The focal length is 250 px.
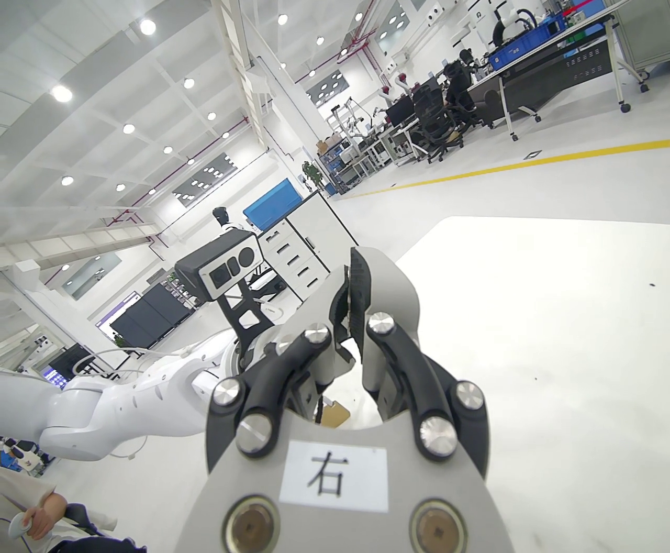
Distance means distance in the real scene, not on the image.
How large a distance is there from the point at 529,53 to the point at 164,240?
6810mm

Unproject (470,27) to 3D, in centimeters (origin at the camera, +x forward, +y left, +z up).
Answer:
(346.9, -209.8, 350.9)

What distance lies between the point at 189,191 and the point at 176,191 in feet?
0.915

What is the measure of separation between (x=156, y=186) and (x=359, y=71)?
5584 millimetres

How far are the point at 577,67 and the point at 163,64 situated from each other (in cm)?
479.2

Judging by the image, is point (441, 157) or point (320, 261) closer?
point (320, 261)

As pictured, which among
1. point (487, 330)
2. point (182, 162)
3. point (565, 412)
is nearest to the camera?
point (565, 412)

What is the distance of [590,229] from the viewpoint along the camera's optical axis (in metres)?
0.302

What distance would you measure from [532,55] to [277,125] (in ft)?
17.235

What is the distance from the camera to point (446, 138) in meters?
4.035

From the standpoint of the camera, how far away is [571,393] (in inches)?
7.69

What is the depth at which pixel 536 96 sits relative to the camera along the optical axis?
2387 mm

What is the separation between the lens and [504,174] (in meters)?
2.237

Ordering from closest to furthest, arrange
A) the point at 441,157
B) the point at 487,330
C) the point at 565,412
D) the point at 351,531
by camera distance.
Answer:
the point at 351,531 < the point at 565,412 < the point at 487,330 < the point at 441,157

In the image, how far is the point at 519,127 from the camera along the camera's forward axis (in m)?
2.900

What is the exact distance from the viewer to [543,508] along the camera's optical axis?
151mm

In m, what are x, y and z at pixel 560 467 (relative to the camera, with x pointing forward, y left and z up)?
(0.163, -0.172, -0.155)

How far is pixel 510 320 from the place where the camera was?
11.36 inches

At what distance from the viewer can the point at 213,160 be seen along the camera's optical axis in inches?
232.48

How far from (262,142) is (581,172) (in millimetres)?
6031

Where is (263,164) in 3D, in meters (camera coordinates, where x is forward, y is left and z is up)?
(6.169, 1.697, 2.404)

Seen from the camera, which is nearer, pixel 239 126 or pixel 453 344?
pixel 453 344

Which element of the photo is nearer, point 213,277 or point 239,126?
point 213,277
